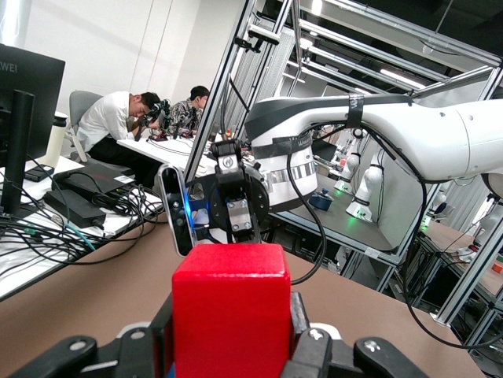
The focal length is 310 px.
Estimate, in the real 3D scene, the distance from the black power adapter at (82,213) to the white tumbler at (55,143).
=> ~44.3cm
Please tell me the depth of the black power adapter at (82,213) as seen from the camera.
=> ~89.6cm
